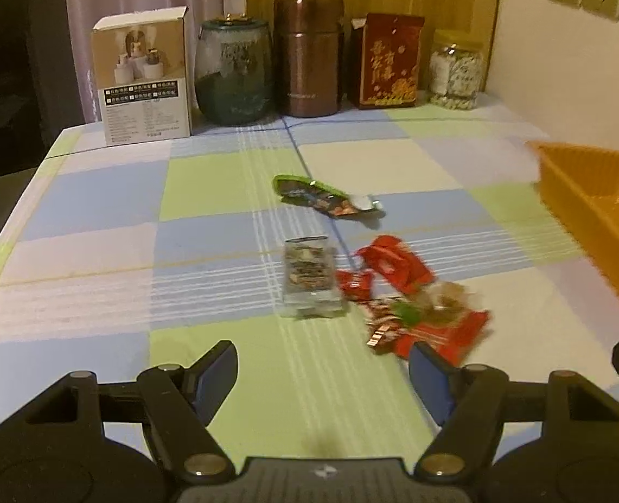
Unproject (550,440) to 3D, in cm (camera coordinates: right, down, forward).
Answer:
(4.4, 3.5, 5.9)

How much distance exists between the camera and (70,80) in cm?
76.2

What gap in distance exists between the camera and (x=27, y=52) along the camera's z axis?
555 mm

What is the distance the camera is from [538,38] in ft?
1.91

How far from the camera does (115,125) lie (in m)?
0.52

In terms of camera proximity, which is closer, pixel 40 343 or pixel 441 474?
pixel 441 474

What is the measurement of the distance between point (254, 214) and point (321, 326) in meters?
0.16

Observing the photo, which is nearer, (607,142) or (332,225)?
(332,225)

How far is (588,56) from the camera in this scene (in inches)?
19.15

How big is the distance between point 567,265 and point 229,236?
0.34 metres

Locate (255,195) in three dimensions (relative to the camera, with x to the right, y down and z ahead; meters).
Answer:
(-0.060, -0.062, 0.444)

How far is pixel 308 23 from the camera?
53.5 cm

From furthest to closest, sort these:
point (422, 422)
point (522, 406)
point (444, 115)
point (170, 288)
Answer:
point (444, 115)
point (170, 288)
point (422, 422)
point (522, 406)

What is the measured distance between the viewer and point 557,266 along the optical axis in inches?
13.75

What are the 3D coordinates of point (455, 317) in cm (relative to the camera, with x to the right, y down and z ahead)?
(10.2, 4.6, 26.8)

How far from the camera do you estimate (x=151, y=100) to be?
514mm

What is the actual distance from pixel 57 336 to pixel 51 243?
0.14 m

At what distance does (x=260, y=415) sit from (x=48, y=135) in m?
0.73

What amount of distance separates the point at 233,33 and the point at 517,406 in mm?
575

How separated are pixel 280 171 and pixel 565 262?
13.47 inches

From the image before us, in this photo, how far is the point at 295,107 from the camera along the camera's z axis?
0.61 m

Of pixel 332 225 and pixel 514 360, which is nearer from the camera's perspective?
pixel 514 360

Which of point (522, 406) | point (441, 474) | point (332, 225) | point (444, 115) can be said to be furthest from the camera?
point (444, 115)
